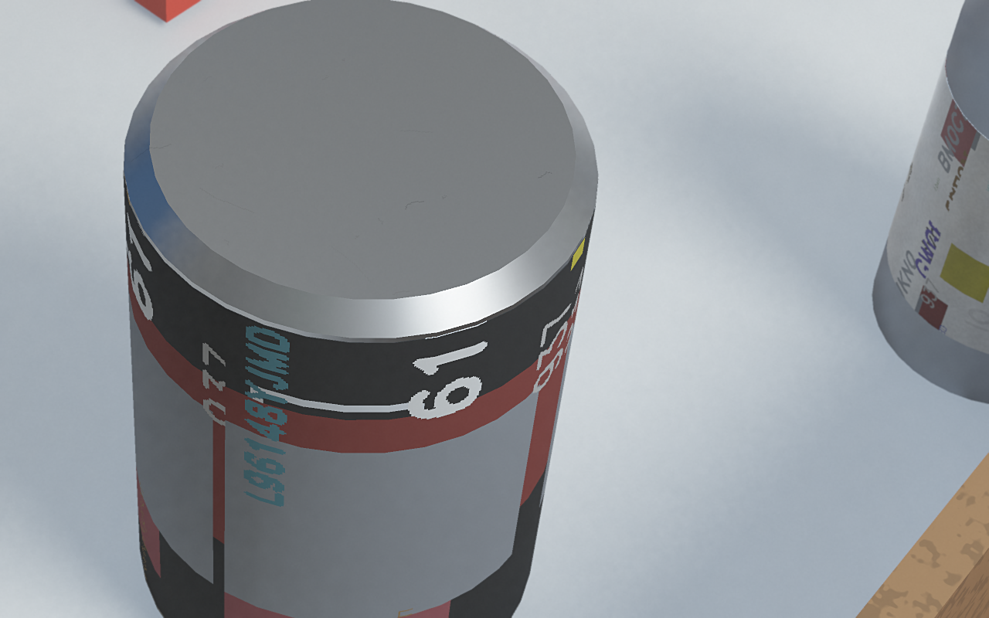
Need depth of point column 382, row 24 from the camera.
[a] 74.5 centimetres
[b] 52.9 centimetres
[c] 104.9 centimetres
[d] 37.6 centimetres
d
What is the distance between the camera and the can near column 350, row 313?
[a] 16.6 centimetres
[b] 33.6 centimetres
b
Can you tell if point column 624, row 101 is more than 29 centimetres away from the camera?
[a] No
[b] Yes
b
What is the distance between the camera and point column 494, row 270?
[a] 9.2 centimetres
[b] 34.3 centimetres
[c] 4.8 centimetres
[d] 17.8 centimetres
b
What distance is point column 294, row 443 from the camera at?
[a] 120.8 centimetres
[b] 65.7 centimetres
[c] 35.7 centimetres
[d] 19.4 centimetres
c
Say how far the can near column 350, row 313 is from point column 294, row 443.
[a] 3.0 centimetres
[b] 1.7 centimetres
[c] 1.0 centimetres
a
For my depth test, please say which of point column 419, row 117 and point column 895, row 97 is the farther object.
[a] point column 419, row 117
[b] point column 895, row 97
b
